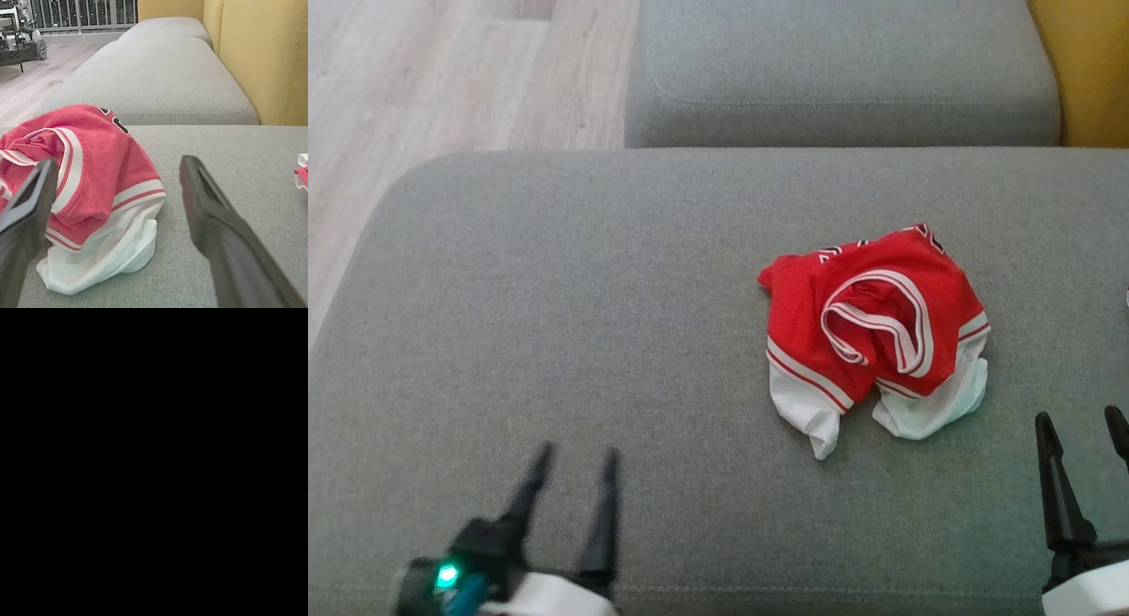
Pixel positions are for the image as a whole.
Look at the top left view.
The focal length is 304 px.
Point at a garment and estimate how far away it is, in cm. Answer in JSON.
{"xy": [71, 189], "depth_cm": 23.8}
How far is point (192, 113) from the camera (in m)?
0.694
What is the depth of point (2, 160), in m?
0.279
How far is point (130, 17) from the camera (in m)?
4.047
